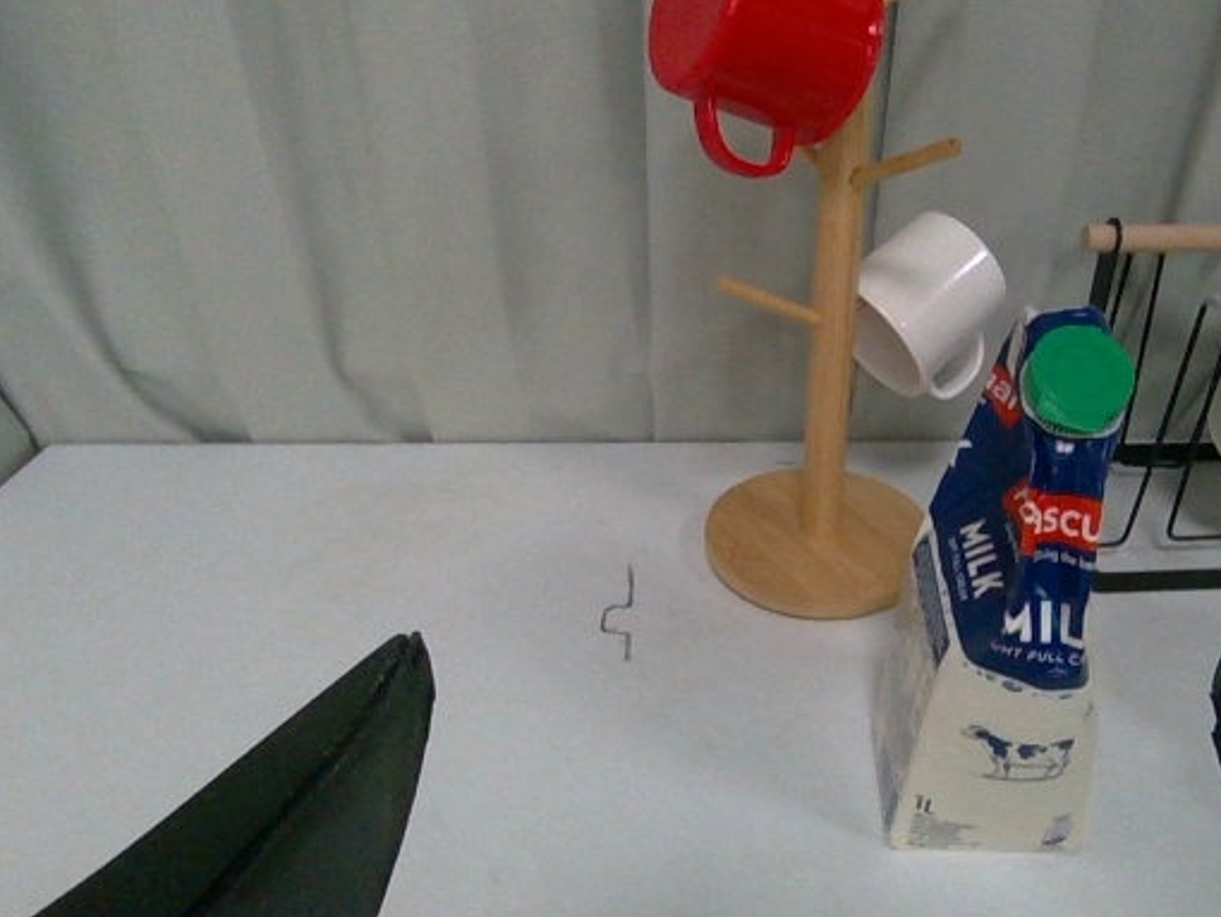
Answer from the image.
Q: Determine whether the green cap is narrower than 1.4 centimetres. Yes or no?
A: no
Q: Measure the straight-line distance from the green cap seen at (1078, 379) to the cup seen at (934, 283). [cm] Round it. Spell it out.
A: nineteen centimetres
